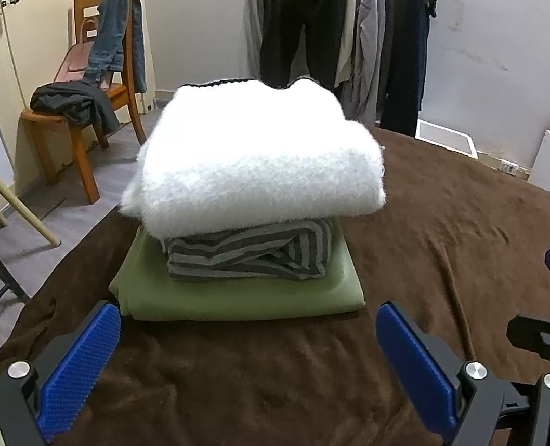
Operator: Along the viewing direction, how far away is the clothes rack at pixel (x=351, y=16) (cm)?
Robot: 85.1
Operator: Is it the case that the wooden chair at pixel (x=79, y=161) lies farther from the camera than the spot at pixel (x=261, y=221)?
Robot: yes
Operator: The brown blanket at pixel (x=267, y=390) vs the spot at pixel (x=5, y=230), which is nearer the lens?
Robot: brown blanket at pixel (x=267, y=390)
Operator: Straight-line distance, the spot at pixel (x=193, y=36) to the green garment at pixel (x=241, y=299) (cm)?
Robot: 165.1
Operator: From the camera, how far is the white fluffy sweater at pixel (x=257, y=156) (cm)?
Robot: 30.5
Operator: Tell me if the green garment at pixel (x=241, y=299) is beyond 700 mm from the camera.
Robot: no
